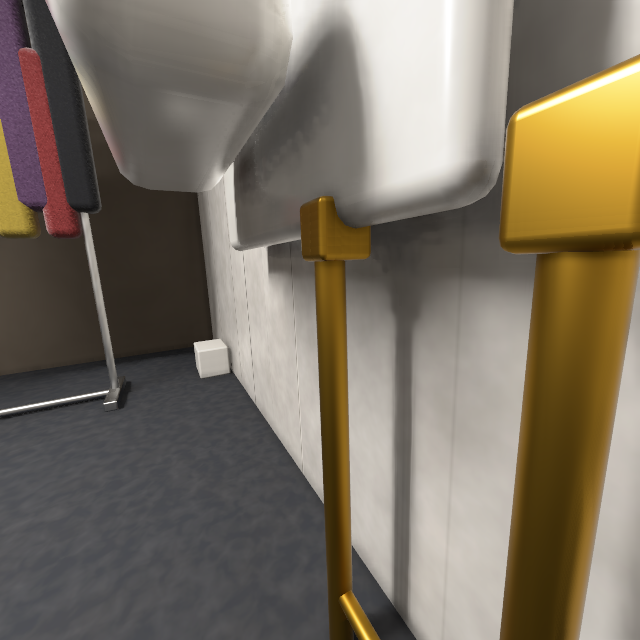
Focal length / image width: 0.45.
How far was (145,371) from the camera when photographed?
202.2cm

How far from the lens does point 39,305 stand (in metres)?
2.092

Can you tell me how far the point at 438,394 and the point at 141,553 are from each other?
81.7cm

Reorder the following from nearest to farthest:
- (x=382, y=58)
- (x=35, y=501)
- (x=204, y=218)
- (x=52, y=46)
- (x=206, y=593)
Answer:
(x=382, y=58) → (x=206, y=593) → (x=35, y=501) → (x=52, y=46) → (x=204, y=218)

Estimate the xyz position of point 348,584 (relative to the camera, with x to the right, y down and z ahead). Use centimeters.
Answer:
(4.8, 44.3, 50.7)

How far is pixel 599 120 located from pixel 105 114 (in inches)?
18.78

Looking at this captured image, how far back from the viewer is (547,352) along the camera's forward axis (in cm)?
17.1

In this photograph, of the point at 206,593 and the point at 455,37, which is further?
the point at 206,593

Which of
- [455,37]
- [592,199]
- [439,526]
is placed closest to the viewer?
[592,199]

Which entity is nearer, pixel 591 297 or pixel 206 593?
pixel 591 297

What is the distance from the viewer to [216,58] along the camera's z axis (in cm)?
28.0

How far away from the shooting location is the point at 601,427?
0.165m

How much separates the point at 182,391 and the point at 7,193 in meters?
1.164

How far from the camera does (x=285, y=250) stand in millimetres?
887

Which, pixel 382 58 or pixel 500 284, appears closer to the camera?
pixel 382 58

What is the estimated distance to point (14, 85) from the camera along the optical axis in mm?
1256

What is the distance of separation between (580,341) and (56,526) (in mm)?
1213

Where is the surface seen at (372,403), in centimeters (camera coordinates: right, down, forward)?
(10.1, 16.1, 58.3)

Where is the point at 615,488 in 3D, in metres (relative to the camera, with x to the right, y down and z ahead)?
(0.259, 0.147, 0.265)

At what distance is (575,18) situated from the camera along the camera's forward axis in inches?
9.86

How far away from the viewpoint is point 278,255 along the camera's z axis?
3.100ft

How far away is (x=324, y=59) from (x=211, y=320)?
2.471 meters

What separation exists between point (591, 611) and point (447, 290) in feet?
1.150
